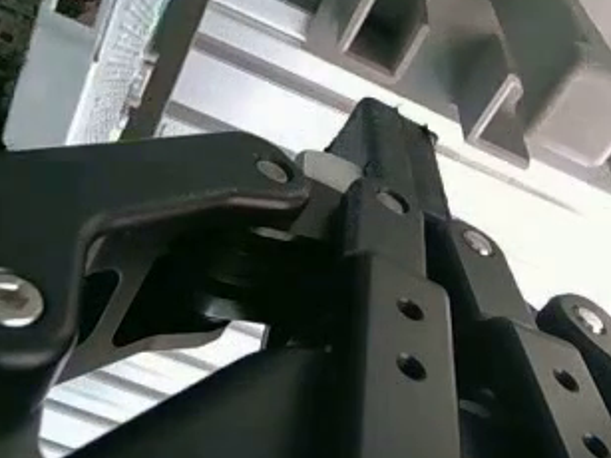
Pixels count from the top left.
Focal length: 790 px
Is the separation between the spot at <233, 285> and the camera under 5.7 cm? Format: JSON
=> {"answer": false}
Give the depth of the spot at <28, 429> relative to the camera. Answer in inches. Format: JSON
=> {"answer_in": 3.1}
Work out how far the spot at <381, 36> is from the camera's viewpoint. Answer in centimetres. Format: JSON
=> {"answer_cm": 33.6}
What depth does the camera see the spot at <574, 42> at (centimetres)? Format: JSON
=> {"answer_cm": 22.3}
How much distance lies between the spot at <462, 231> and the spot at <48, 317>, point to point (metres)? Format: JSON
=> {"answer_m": 0.076}
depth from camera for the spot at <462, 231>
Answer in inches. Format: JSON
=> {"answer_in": 5.2}
